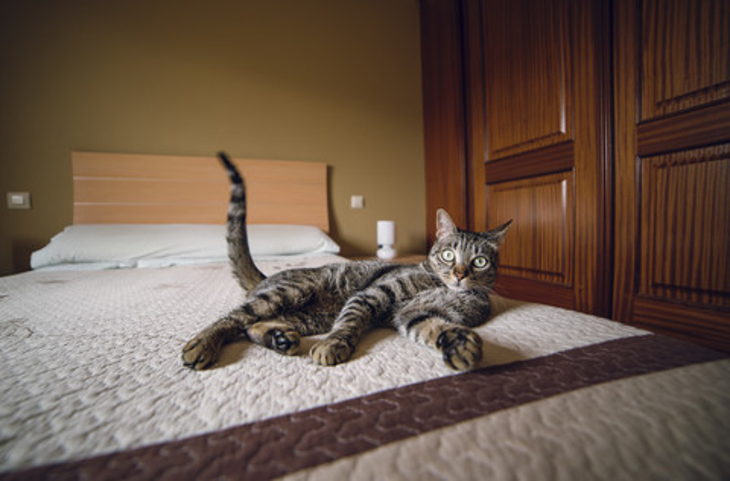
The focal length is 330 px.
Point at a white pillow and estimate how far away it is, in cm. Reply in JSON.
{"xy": [171, 245], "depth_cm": 132.2}
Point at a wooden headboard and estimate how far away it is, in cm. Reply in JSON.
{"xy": [193, 189], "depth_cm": 163.6}
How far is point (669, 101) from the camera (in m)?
0.855
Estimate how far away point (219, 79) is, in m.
1.683
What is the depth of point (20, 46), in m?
1.405
